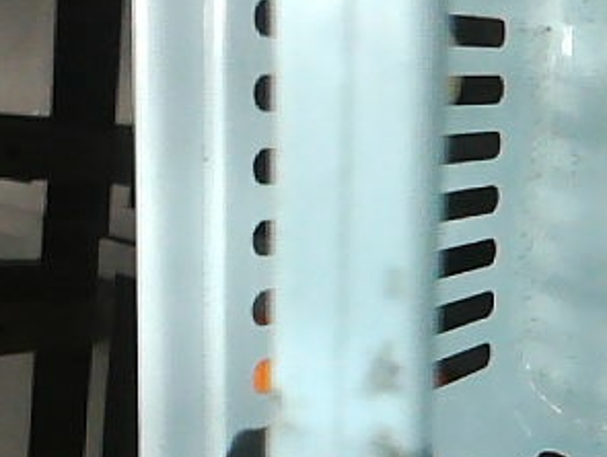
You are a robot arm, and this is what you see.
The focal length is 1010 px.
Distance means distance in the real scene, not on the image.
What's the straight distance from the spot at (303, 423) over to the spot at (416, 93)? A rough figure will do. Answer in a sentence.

As the crow flies, the spot at (303, 423) to the spot at (416, 93) is 3 centimetres.

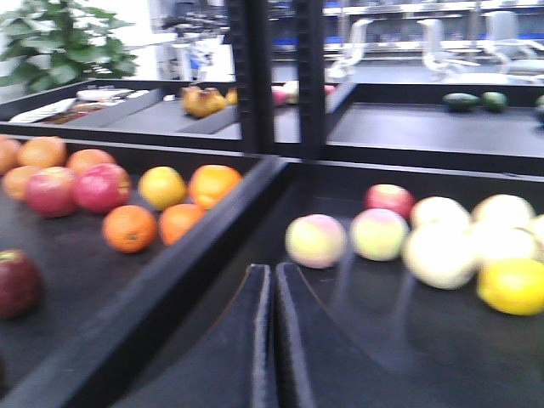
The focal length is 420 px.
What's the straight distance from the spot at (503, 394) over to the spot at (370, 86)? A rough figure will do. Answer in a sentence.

As the crow flies, the spot at (503, 394) to the spot at (370, 86) is 127 centimetres.

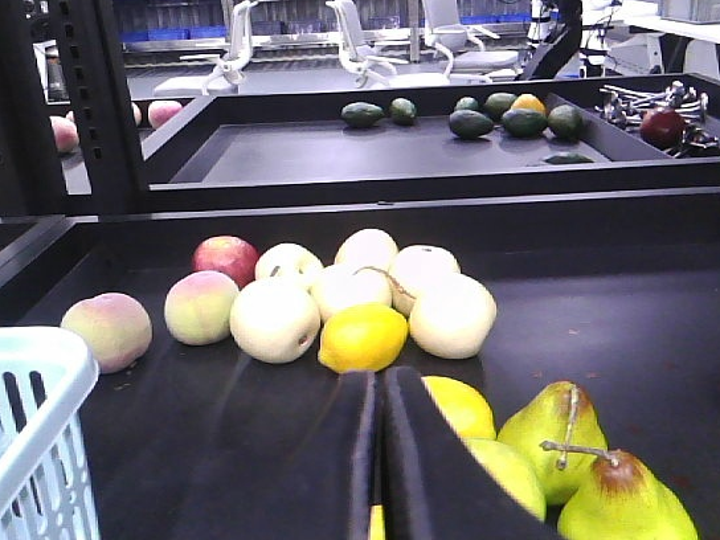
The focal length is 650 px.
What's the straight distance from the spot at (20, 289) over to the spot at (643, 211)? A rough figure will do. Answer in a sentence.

As the crow flies, the spot at (20, 289) to the spot at (643, 211) is 74 centimetres.

